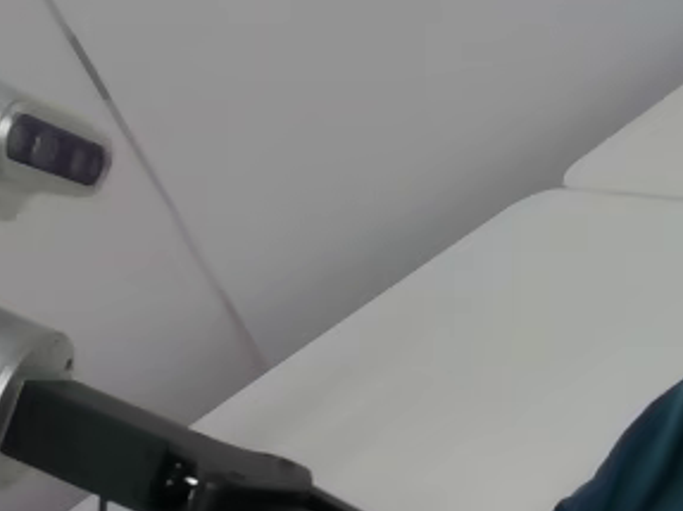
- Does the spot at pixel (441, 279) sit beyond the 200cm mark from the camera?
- No.
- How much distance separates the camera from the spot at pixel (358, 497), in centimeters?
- 67.4cm.
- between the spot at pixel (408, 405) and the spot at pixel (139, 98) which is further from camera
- The spot at pixel (139, 98).
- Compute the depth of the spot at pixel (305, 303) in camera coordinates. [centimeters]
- 93.5cm.
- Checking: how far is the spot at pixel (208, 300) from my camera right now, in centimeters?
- 91.4cm.
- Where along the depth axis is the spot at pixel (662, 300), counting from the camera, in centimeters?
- 69.7cm.
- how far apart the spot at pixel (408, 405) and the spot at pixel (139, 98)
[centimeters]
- 27.4cm.
